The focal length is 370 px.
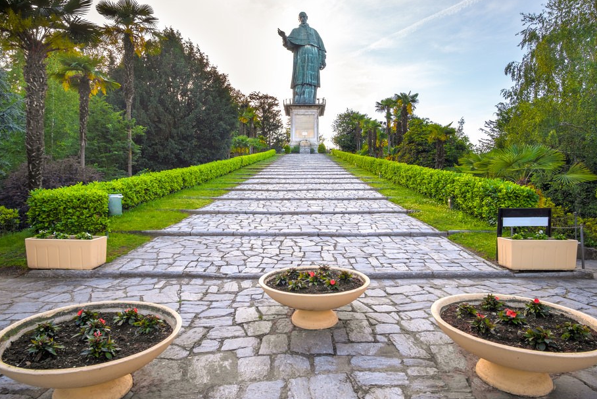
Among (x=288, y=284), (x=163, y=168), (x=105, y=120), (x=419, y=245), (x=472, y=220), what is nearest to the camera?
(x=288, y=284)

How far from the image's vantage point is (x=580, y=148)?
16.2 meters

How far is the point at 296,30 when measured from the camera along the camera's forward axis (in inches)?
1839

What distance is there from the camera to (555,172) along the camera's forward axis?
1479cm

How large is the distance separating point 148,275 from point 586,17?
20.4 metres

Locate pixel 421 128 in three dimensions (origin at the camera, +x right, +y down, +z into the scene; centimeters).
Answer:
(805, -469, 2389)

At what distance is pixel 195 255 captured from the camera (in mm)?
6843

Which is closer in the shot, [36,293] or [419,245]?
[36,293]

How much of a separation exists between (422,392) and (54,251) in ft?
18.7

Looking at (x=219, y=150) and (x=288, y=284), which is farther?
(x=219, y=150)

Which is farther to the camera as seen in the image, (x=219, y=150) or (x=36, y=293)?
(x=219, y=150)

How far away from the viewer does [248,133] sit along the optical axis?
64043mm

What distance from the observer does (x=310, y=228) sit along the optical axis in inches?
352

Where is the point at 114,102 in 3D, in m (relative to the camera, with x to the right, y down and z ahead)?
(-14.49, -7.66, 28.77)

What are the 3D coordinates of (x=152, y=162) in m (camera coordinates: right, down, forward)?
(-11.95, -3.06, 30.00)

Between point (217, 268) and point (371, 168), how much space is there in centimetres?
2039

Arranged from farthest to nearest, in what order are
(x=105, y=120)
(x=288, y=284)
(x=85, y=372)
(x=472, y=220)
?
(x=105, y=120)
(x=472, y=220)
(x=288, y=284)
(x=85, y=372)

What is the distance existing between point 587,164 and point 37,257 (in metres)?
19.8

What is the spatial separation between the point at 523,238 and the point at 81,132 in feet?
69.9

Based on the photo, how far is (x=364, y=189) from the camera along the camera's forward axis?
1655 cm

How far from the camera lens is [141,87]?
3002cm

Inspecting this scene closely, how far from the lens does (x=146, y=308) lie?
10.9ft

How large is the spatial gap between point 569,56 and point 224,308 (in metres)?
19.4
